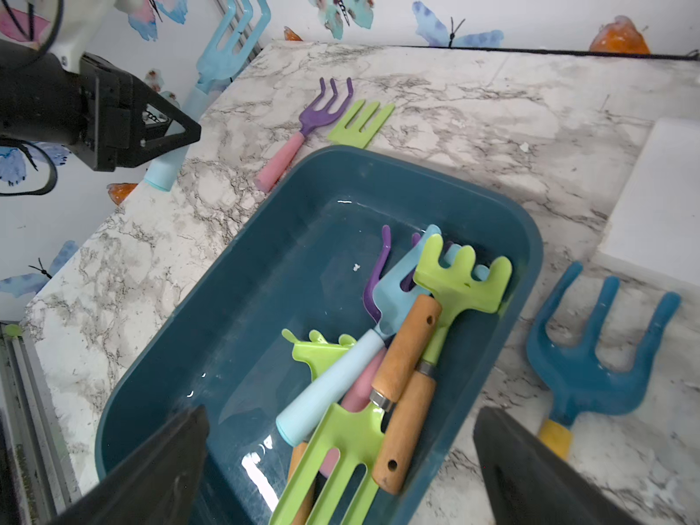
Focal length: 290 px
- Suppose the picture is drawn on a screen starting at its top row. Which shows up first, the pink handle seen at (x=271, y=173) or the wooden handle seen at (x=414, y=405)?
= the pink handle
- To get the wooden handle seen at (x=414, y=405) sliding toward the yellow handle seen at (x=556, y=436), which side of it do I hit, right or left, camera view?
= left
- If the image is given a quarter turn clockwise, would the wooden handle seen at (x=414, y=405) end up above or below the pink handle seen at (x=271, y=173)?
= below
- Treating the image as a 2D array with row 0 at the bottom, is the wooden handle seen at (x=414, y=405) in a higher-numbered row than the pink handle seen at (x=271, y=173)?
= no
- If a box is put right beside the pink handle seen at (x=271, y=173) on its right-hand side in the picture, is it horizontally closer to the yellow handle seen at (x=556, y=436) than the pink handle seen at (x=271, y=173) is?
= yes
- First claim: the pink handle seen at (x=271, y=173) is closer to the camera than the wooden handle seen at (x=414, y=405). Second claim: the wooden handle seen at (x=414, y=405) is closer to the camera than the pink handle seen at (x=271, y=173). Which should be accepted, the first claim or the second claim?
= the second claim
